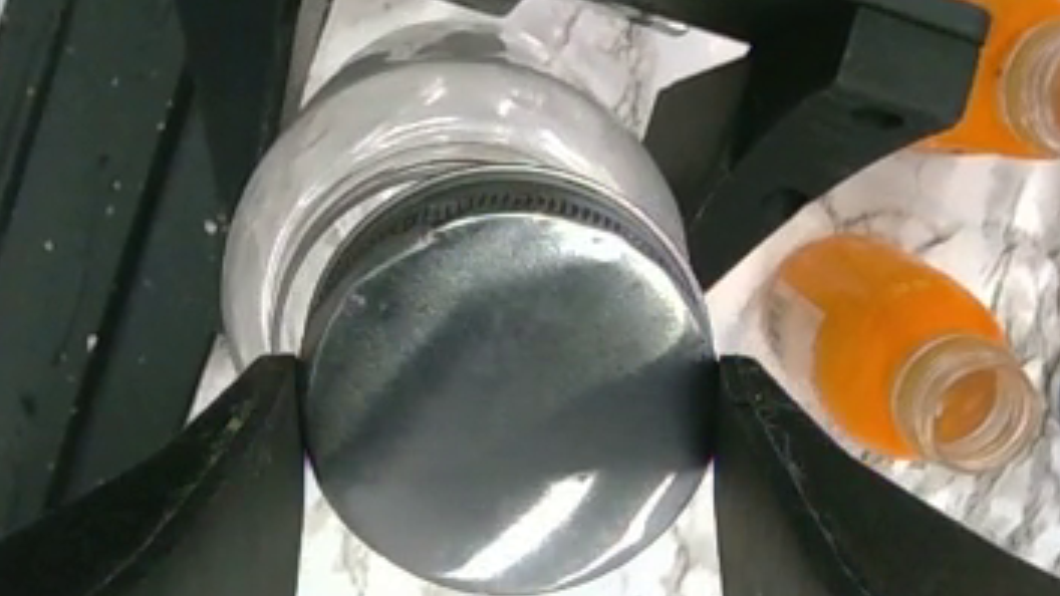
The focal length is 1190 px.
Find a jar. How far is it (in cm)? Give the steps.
Position in the image: (347, 179)
Edges: (326, 86), (641, 553)
Span in the image = √((641 − 326)² + (553 − 86)²) = 563 px
Actual span ≈ 7.7 cm
Depth = focal length × actual span ÷ span in the image = 1190 × 7.7 ÷ 563 = 16.3 cm
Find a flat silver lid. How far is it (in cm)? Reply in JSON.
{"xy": [504, 419], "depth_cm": 14.2}
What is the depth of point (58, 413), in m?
0.420
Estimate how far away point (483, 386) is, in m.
0.140
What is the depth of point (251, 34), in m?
0.183
